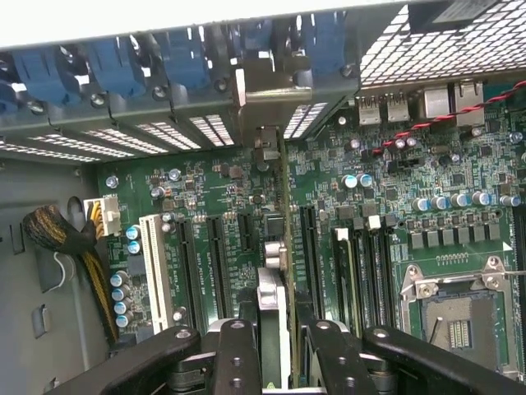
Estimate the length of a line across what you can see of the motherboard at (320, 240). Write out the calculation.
Actual size ≈ 28.0 cm
Endpoints: (106, 239), (516, 241)
Size in pixels = sqrt((516 - 106)^2 + (241 - 239)^2) = 410 px
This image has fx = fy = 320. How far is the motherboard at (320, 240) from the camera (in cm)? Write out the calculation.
Distance from the camera = focal length * actual size / size in pixels = 320 * 28.0 / 410 = 21.9 cm
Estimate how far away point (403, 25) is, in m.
0.111
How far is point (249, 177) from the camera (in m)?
0.217
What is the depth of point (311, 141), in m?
0.216
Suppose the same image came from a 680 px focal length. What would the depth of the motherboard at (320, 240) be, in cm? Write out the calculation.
Distance from the camera = focal length * actual size / size in pixels = 680 * 28.0 / 410 = 46.4 cm
